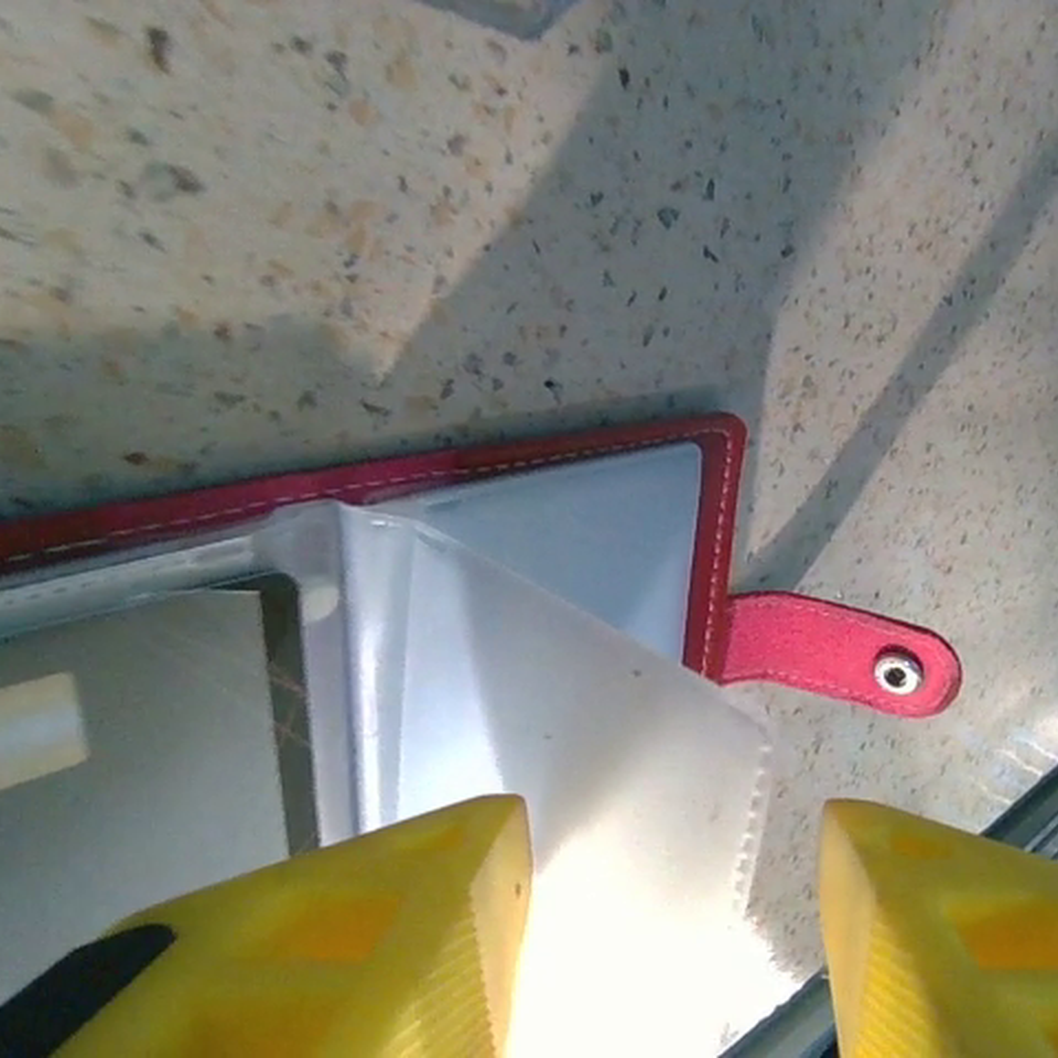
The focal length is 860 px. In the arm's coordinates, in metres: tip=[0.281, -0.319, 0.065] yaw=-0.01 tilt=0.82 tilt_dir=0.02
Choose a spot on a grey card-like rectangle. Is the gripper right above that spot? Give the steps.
Grey card-like rectangle: at (111, 750)
Going straight down, the gripper lands at: (615, 802)
Offset right in the picture ≈ -0.040 m
Offset up in the picture ≈ 0.011 m
Picture right, in the arm's axes = (cos(yaw), sin(yaw)) = (cos(-0.01), sin(-0.01)) = (1.000, -0.010)
Picture up, in the arm's axes = (-sin(yaw), cos(yaw)) = (0.010, 1.000)
Move = offset right × picture right + offset up × picture up = -0.040 × (1.000, -0.010) + 0.011 × (0.010, 1.000) = (-0.040, 0.011) m
Goal = tip + move = (0.281, -0.319) + (-0.040, 0.011) = (0.241, -0.308) m
Length of the move = √((-0.040)² + 0.011²) = 0.041 m
Lined up (within 0.02 m)? 0.041 ≥ 0.02, so no
